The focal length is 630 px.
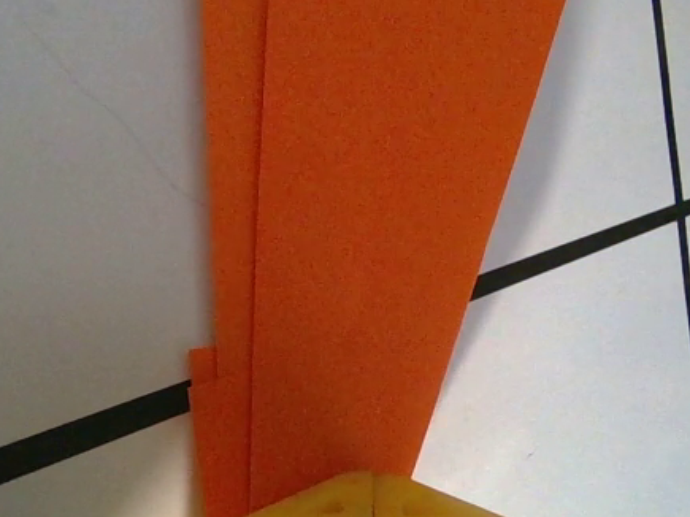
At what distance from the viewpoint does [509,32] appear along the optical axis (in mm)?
104

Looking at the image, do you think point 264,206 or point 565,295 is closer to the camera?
point 264,206

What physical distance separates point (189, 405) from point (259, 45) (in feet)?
0.156

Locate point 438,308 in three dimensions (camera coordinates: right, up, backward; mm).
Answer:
(15, -8, -99)

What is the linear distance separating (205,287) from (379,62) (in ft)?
0.133

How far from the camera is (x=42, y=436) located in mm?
70

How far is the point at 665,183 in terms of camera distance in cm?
14.6

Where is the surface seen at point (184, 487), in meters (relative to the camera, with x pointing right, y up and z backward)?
(-0.021, -0.029, -0.080)

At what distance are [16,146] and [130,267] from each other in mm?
18

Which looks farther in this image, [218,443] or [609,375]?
[609,375]

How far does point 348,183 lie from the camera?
89 millimetres

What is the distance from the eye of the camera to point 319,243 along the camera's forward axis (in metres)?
0.087

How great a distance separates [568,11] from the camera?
0.125 metres

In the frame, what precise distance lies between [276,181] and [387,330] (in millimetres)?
28

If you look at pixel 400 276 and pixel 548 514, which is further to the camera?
pixel 548 514

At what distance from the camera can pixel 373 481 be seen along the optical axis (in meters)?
0.086

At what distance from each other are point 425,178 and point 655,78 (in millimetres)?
81

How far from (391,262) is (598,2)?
0.263ft

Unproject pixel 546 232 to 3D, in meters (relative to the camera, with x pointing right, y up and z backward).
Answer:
(0.039, 0.005, -0.121)

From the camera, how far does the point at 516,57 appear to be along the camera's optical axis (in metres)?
0.105

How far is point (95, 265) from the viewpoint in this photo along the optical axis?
0.074 meters
